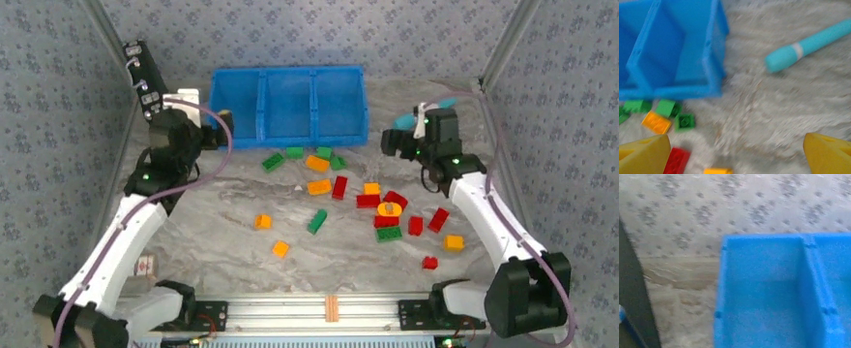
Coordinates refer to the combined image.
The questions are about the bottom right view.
depth reading for the spot at column 795, row 197: 489 millimeters.
the spot at column 833, row 275 observed depth: 490 millimeters.
point-to-point distance the spot at column 833, row 275–the spot at column 816, row 272: 144 millimeters.
the spot at column 682, row 332 to the spot at column 727, row 284 straight line: 128 millimeters.
distance from camera to the spot at column 816, row 272: 369 millimeters.
lens-to-spot at column 727, row 284 distance: 391 millimeters.
